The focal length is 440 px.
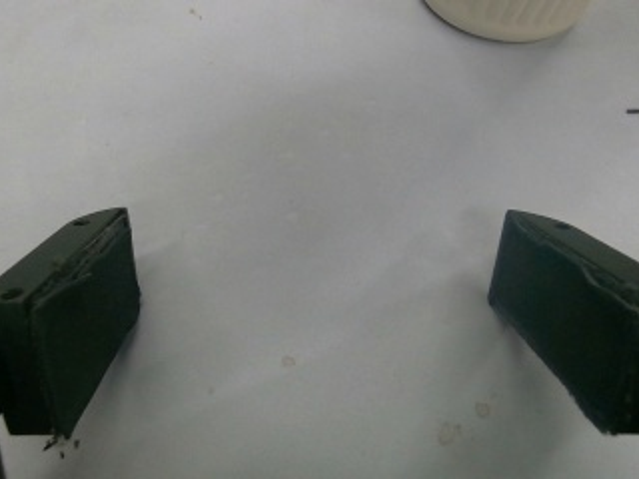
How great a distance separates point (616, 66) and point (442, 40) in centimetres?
5.4

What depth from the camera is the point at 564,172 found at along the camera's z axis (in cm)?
12.3

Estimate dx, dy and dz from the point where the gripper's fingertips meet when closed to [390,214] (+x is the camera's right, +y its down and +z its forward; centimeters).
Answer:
(1.6, -0.8, 0.1)

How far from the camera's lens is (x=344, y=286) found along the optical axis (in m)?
0.105

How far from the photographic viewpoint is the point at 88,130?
116mm

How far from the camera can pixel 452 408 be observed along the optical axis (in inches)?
3.77

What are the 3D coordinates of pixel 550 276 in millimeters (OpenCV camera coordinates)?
(40, 7, 79)

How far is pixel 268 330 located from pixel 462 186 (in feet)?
0.209

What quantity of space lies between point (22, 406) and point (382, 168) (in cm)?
9.5

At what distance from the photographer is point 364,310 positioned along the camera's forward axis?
0.103 meters

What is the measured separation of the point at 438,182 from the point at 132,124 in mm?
86

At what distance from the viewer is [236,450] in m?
0.088

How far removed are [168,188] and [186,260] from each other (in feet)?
0.069

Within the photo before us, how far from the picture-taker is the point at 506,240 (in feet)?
0.298

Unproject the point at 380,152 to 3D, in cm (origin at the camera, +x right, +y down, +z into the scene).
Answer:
(1.6, -2.4, 12.1)

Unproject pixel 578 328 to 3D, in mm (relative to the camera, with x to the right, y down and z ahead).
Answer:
(42, 14, 73)

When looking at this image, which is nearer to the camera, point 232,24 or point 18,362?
point 18,362

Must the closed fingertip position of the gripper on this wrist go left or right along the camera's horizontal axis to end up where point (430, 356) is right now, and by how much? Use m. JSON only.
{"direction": "right", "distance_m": 0.023}

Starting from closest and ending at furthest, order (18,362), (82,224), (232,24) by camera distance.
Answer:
(18,362) < (82,224) < (232,24)

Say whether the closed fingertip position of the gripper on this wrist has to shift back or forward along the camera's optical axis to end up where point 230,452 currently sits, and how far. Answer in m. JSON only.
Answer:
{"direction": "back", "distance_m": 0.024}

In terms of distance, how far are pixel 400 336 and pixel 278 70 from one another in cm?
8.4

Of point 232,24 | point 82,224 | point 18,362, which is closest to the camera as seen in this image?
point 18,362

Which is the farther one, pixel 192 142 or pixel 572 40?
pixel 572 40

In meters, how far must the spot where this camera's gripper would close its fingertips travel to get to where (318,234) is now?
0.005

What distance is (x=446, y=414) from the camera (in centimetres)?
9.5

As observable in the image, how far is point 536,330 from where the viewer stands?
83 millimetres

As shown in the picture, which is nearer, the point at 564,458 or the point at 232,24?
the point at 564,458
